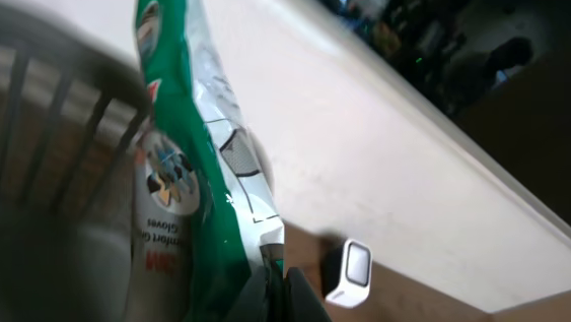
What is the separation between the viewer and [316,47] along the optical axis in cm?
46.5

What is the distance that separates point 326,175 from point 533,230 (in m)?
0.553

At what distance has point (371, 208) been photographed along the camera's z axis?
728mm

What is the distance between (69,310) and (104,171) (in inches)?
6.47

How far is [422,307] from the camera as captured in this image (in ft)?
3.007

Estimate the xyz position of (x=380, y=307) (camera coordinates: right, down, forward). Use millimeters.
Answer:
(232, 357, 801)

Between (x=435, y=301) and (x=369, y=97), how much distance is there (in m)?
0.765

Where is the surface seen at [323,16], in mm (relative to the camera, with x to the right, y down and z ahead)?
(51, -196, 454)

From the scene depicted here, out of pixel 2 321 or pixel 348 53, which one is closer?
pixel 2 321

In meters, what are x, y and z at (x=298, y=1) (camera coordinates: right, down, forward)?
(0.017, -0.206, 0.430)

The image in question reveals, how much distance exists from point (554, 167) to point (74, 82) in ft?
6.685

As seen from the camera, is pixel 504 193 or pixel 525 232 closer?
pixel 504 193

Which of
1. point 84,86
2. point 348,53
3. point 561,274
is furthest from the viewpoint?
point 561,274

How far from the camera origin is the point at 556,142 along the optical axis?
65.52 inches

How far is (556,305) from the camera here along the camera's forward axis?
1.054m

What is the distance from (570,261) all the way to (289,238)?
2.600 ft

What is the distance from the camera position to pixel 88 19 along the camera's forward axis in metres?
0.406

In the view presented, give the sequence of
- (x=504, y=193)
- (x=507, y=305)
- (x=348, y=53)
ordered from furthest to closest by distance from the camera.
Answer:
(x=507, y=305) → (x=504, y=193) → (x=348, y=53)

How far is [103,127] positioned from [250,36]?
23.1 cm

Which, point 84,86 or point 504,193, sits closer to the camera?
point 84,86

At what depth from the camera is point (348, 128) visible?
0.569 metres

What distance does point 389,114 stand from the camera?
21.63 inches

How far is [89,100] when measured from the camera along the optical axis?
29.5 centimetres
